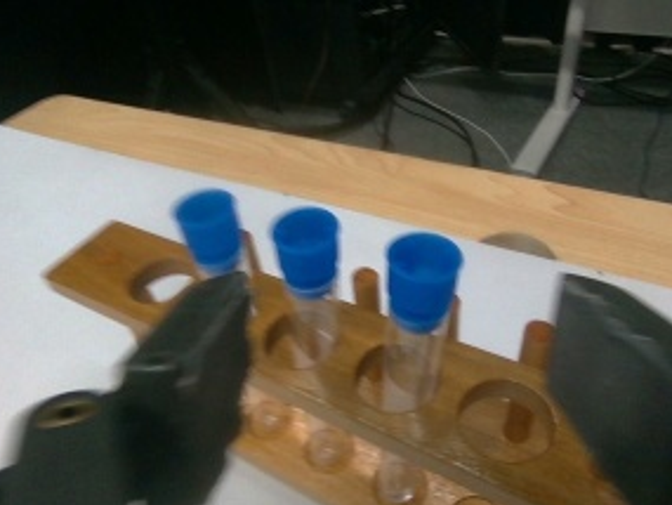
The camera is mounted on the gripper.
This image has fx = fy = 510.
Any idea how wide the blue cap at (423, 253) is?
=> ~0.014 metres
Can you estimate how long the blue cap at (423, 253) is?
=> ~0.021 metres
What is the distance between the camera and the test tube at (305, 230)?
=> ~0.124 metres
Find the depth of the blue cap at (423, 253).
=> ~0.112 metres
